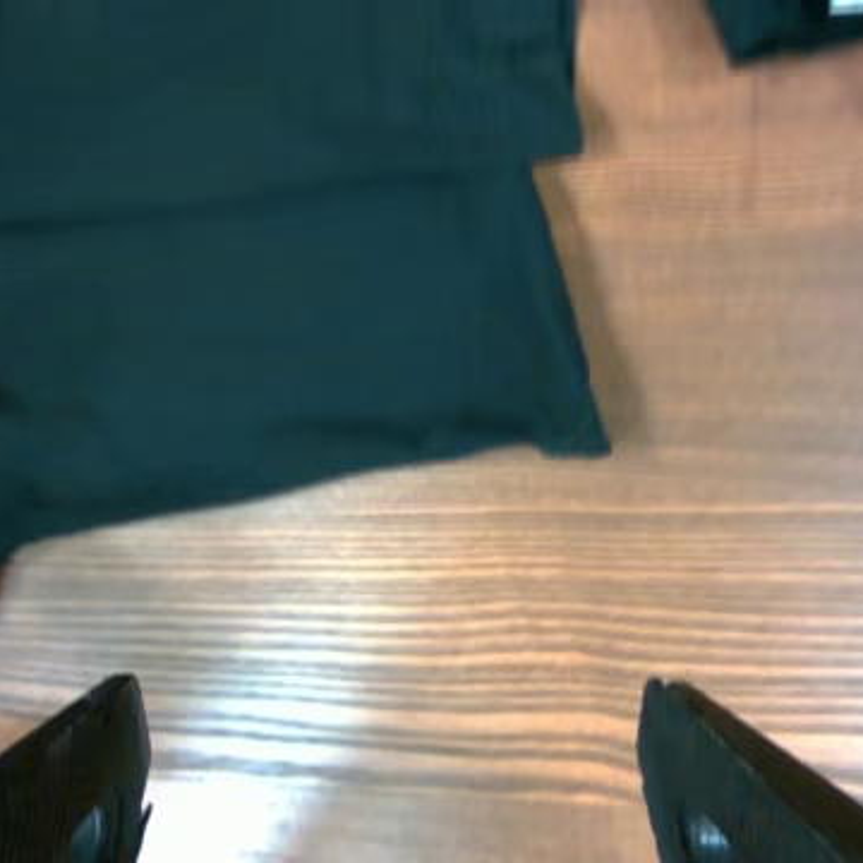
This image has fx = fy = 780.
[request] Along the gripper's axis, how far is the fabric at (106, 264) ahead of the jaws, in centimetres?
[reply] around 33.9 cm
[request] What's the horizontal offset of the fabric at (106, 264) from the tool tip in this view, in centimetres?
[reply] 16.4 cm left
